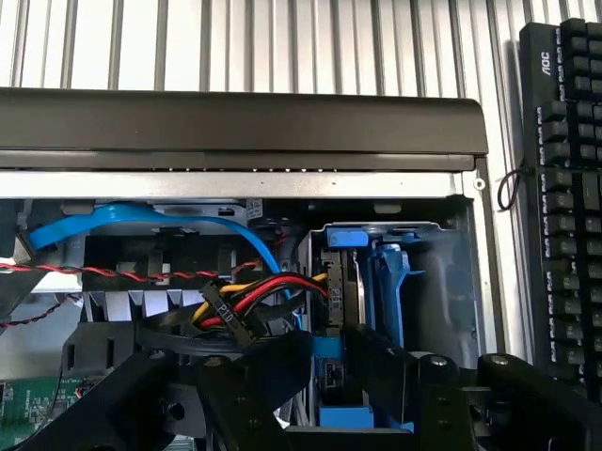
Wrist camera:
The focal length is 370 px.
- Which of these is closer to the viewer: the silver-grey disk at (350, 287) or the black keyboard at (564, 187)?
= silver-grey disk
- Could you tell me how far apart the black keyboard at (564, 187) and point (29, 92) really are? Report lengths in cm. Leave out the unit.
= 37.3
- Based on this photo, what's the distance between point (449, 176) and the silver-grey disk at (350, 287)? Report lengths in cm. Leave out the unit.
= 6.3
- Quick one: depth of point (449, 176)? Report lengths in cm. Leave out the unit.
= 15.5
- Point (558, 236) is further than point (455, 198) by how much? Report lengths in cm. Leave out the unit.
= 15.0
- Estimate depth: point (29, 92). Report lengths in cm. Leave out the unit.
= 14.7
